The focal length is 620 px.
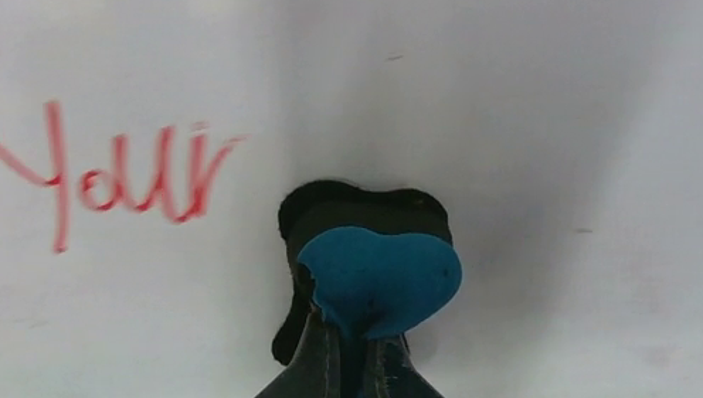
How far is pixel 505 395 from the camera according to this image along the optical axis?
0.558 ft

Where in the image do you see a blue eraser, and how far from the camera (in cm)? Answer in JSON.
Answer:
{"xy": [376, 282], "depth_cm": 12.4}

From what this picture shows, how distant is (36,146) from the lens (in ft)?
0.437

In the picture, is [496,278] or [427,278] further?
[496,278]

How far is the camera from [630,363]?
0.162 metres

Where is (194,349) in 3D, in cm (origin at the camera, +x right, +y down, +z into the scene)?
(-4.5, 4.3, 17.4)

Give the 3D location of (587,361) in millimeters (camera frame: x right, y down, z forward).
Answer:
(64, 44, 162)

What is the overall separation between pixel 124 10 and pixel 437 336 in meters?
0.105

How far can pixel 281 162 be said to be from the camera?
136mm

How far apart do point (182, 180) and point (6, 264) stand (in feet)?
0.181

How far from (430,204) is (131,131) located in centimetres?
6.6

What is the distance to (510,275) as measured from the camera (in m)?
0.149

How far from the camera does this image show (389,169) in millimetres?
138

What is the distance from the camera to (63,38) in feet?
0.387

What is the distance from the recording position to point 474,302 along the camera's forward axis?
15.4 cm

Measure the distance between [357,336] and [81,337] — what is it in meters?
0.094

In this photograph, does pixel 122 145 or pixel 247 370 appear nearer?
pixel 122 145

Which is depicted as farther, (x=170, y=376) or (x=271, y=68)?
(x=170, y=376)
